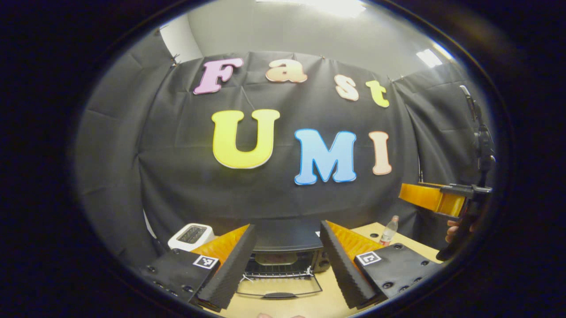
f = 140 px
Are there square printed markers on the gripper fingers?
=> Yes, there are.
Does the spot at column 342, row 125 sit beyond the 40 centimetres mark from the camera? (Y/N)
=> Y
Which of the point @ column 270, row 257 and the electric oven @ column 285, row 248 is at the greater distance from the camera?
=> the point @ column 270, row 257
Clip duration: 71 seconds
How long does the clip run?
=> 71 seconds
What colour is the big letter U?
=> The letter U is yellow.
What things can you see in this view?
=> Gripper jaws, a small oven with its door open, a clear bottle, a white appliance, and big letters on a dark curtain.
